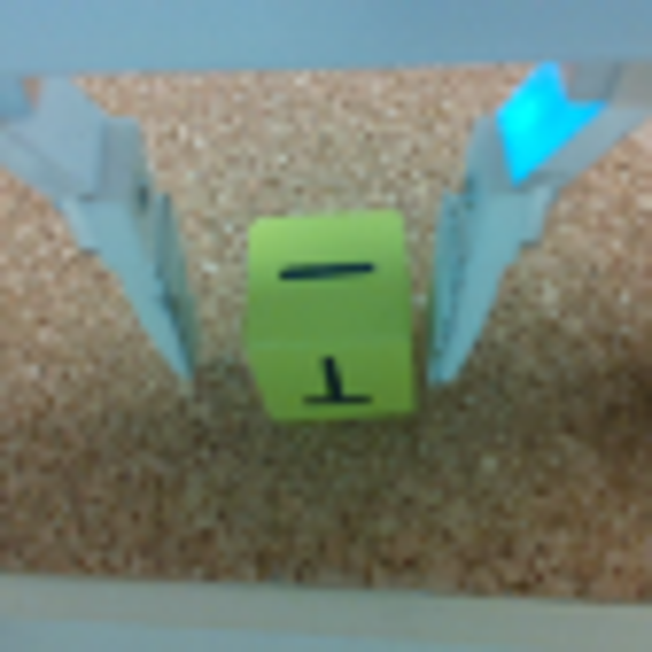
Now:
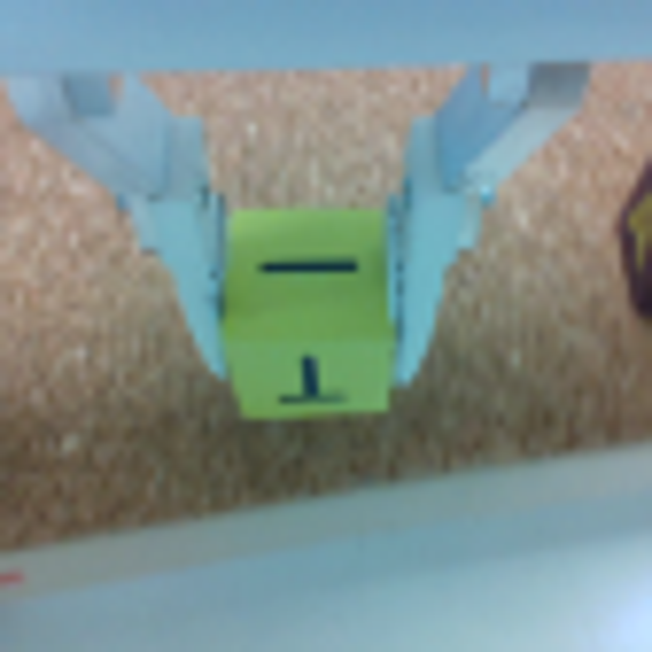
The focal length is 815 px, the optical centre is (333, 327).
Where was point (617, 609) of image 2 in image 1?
out of view
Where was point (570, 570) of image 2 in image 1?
out of view
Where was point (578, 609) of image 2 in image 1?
out of view
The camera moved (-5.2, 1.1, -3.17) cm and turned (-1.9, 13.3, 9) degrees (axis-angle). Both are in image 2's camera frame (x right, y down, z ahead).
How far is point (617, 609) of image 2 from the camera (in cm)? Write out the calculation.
In image 1: out of view, so can't triangulate
Depth by eye ≈ 29.5 cm
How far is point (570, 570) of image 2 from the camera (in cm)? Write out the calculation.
In image 1: out of view, so can't triangulate
Depth by eye ≈ 30.0 cm
